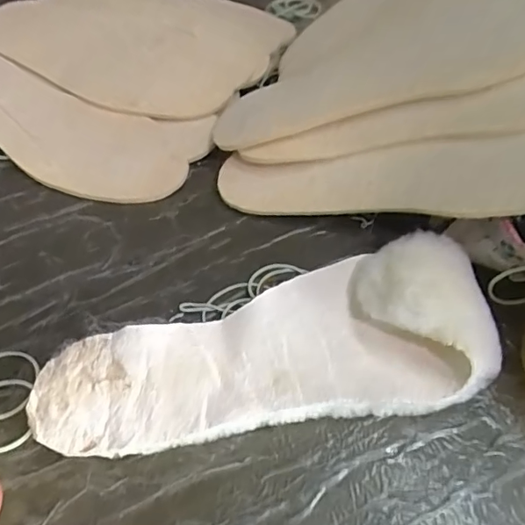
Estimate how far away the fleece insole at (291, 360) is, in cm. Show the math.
Edges: (35, 440), (485, 297)
Actual size ≈ 25.4 cm
Size in the image = sqrt((485 - 35)^2 + (440 - 297)^2) = 472 px
Focal length ≈ 520 px
Depth = focal length * actual size / size in the image = 520 * 25.4 / 472 = 28.0 cm
